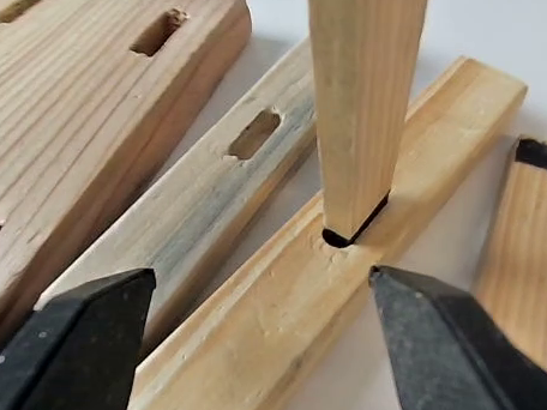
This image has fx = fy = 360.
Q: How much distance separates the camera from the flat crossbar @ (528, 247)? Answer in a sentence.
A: The distance from the camera to the flat crossbar @ (528, 247) is 0.128 metres.
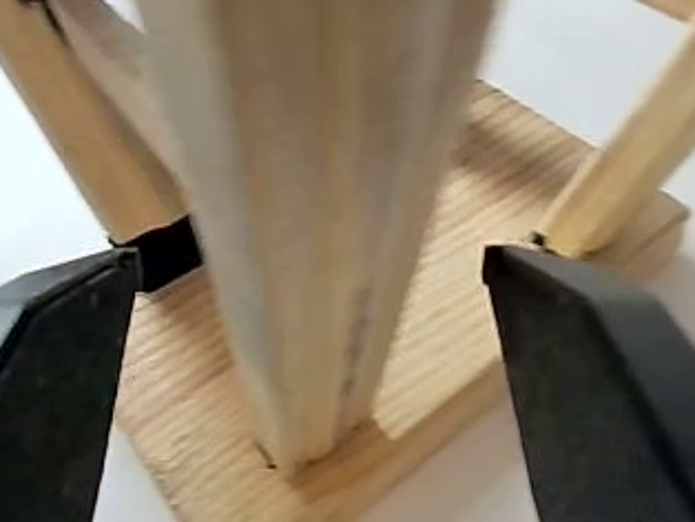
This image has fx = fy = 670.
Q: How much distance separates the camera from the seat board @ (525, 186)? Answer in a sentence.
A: The distance from the camera to the seat board @ (525, 186) is 0.268 metres.
